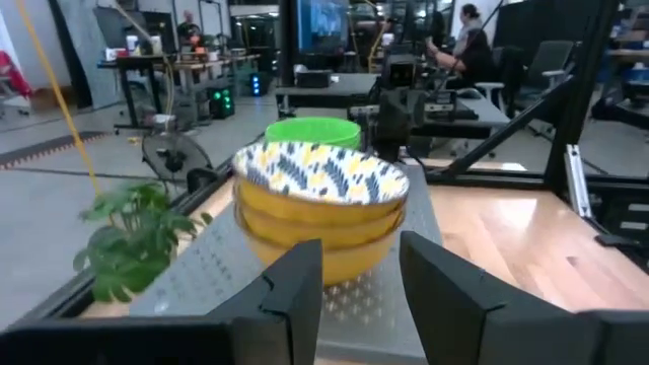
Depth to point column 541, row 192, please.
A. 4ft
B. 2ft
B.

Depth-wise, which is further back, point column 64, row 130 or point column 390, row 108?
A. point column 390, row 108
B. point column 64, row 130
B.

Say how far point column 64, row 130 is from point column 215, row 65.
A. 12ft
B. 8ft
B.

